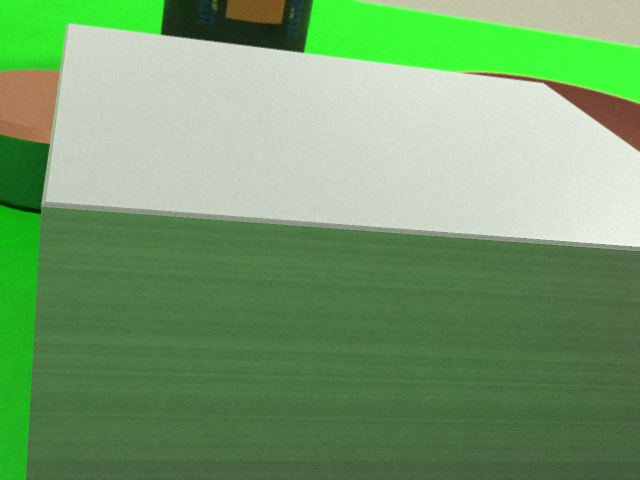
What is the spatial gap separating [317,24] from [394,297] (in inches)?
23.05

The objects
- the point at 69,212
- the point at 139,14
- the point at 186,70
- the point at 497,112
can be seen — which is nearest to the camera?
the point at 69,212

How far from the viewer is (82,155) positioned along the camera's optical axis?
8.19 inches

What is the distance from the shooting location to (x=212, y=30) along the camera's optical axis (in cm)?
51.4

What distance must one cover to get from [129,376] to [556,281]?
0.102 metres

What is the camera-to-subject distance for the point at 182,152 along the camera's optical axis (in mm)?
221

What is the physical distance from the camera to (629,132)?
0.505 metres

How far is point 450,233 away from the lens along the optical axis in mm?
206

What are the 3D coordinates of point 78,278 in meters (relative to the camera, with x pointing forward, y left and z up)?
(0.191, 0.050, -0.008)

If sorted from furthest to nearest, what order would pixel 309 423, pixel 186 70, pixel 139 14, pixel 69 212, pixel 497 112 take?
pixel 139 14, pixel 497 112, pixel 186 70, pixel 309 423, pixel 69 212

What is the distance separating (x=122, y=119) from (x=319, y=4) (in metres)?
0.638

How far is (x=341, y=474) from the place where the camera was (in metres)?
0.231

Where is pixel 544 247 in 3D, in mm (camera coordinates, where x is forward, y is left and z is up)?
(212, -52, -2)

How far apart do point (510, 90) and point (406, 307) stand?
153mm

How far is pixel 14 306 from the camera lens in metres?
0.293

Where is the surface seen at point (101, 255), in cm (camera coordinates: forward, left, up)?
(19.0, 4.5, -0.3)

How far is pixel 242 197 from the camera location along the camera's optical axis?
0.665ft

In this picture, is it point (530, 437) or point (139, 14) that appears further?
point (139, 14)

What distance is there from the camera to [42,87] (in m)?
0.383

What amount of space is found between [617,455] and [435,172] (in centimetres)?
9.2

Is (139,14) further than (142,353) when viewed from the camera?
Yes

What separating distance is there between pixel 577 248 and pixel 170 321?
0.313 ft
